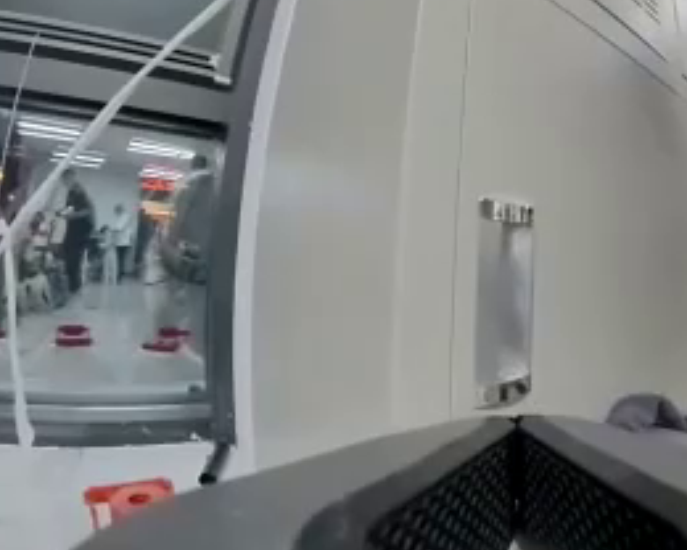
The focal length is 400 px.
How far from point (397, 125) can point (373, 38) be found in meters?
0.085

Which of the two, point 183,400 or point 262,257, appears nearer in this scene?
point 262,257

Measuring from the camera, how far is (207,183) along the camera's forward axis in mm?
869

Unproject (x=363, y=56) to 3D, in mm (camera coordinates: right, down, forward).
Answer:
(5, -135, 235)

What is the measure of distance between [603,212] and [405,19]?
0.586 feet

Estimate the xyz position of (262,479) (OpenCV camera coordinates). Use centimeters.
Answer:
(-1.8, 4.1, 8.4)

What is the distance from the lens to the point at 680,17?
27.5cm

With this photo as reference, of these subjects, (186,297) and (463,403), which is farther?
(186,297)

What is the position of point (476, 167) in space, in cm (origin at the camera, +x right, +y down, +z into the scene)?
(6.4, -5.3, 18.6)

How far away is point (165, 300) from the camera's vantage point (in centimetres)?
86.8

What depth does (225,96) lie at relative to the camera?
2.646 feet

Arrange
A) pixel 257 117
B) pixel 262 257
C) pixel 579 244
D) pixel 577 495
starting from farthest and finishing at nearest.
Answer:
pixel 257 117, pixel 262 257, pixel 579 244, pixel 577 495

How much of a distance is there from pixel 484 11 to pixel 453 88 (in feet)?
0.188

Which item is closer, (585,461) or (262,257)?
(585,461)

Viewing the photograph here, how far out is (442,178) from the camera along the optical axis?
180mm

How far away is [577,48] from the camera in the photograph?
0.211m

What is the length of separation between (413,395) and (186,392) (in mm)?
817

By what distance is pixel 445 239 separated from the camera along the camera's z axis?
0.181m

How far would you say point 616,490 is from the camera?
0.060 m

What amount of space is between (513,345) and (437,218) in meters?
0.082

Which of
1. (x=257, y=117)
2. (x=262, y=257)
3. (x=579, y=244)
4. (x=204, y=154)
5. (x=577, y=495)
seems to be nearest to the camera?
(x=577, y=495)

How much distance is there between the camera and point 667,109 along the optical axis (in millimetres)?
260

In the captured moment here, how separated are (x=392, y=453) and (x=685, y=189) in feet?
1.231
